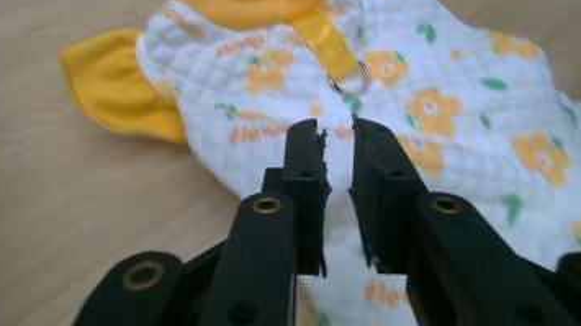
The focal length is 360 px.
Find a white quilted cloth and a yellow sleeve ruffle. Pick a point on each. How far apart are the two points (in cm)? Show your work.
White quilted cloth: at (508, 144), depth ≈ 18.5 cm
Yellow sleeve ruffle: at (115, 97), depth ≈ 17.5 cm
Difference in the image plane ≈ 20.2 cm
Depth difference = 18.5 - 17.5 = 1.0 cm
Straight-line distance = sqrt(difference in the image plane^2 + depth difference^2) = sqrt(20.2^2 + 1.0^2) = 20.2 cm
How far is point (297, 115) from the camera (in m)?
0.191
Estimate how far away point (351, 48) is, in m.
0.214
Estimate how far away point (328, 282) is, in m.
0.145
